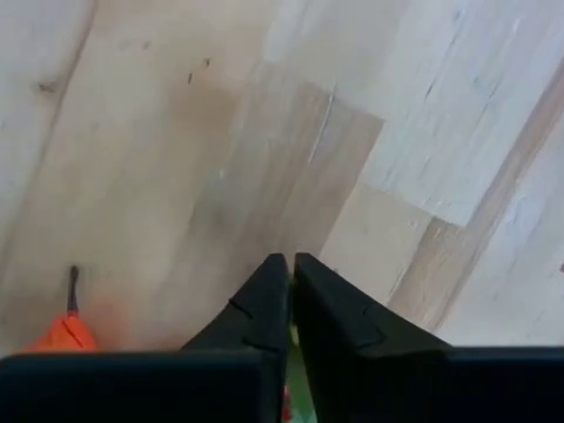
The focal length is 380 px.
**Question:** Is the spot at column 447, row 145 more than 10 centimetres from where the picture was taken?
1) No
2) Yes
**Answer:** 2) Yes

**Question:** Q: distance between the spot at column 397, row 203 and the spot at column 434, row 277?
1) 14 centimetres
2) 28 centimetres
3) 3 centimetres
4) 7 centimetres
**Answer:** 3) 3 centimetres

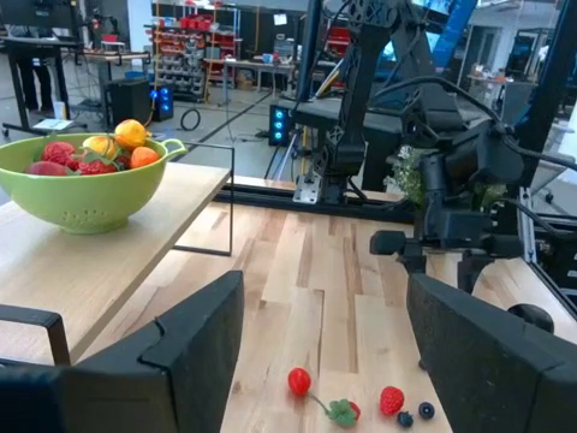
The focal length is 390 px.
**Question:** Is the spot at column 254, row 387 more than 20 centimetres from where the picture was taken?
1) Yes
2) No
**Answer:** 1) Yes

**Question:** Q: distance between the spot at column 43, row 92 and the spot at column 136, row 110?
1) 46 centimetres
2) 81 centimetres
**Answer:** 2) 81 centimetres

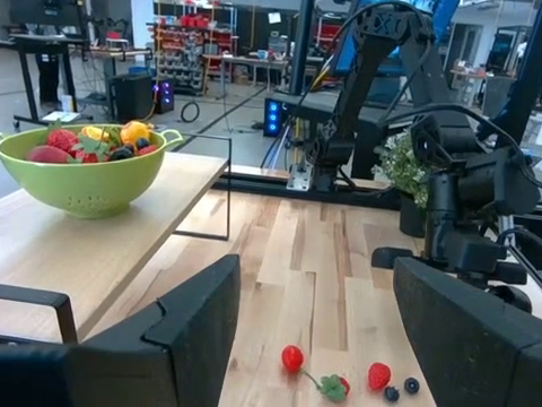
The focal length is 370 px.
**Question:** Is the spot at column 191, row 66 more than 1000 centimetres from where the picture was taken?
1) No
2) Yes
**Answer:** 1) No

**Question:** Q: distance between the spot at column 82, row 315 and the spot at column 191, row 356?
1) 23 centimetres
2) 36 centimetres
**Answer:** 1) 23 centimetres

